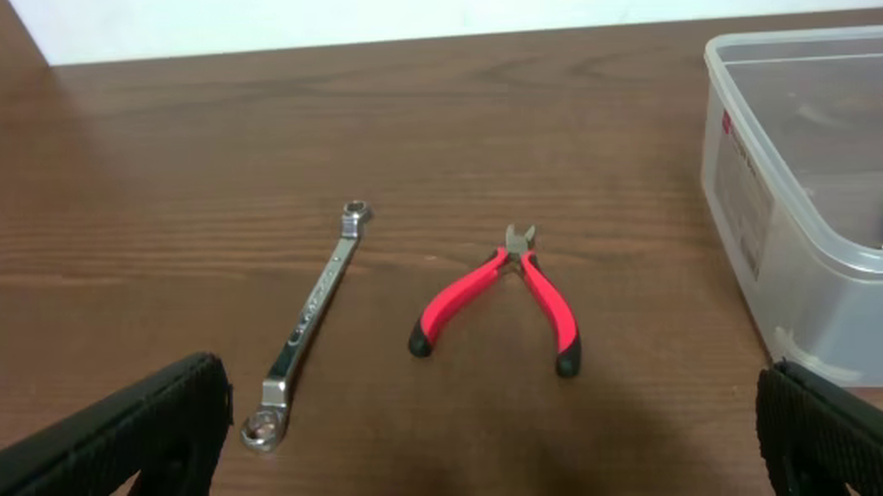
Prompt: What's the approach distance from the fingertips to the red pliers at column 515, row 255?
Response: ~20.8 cm

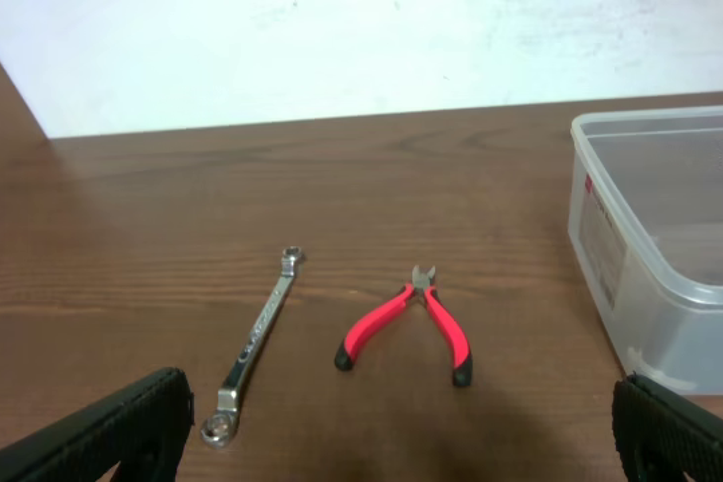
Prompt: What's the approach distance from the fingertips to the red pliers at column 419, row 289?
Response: ~20.8 cm

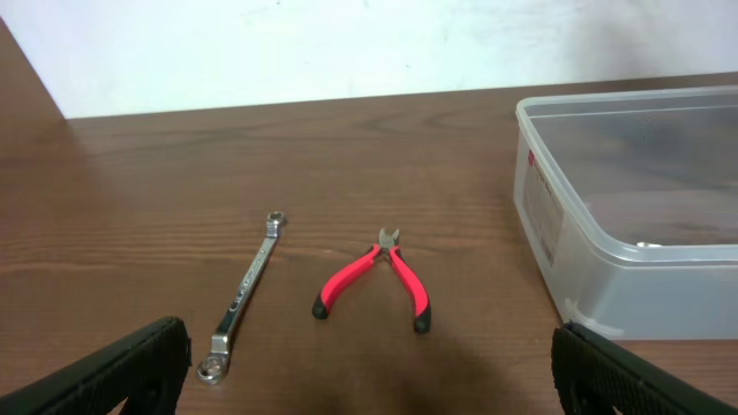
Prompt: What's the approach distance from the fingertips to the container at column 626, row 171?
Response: ~26.7 cm

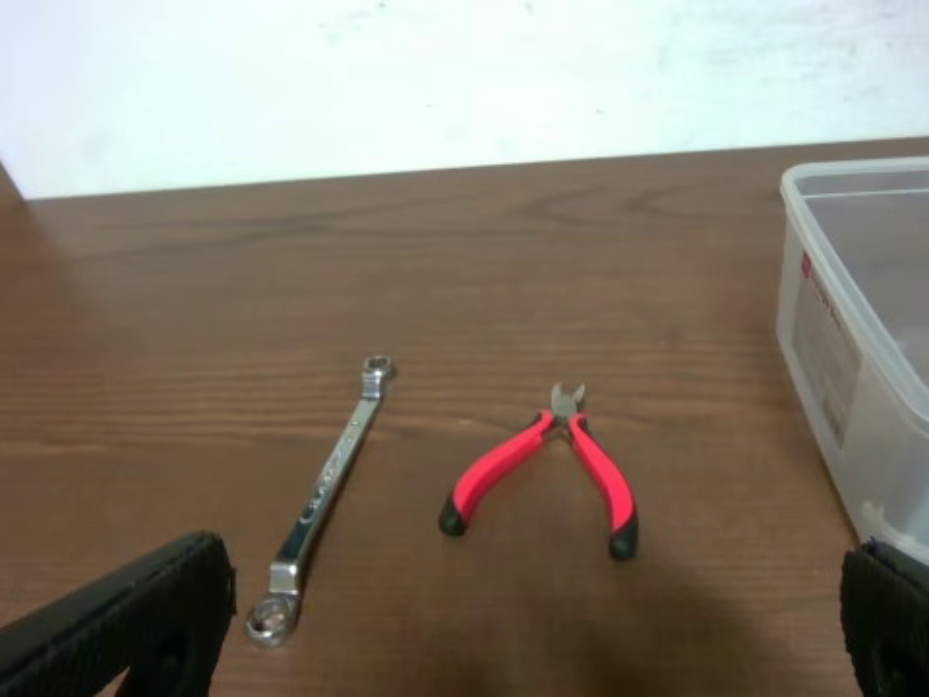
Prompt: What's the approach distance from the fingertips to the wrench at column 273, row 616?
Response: ~11.0 cm

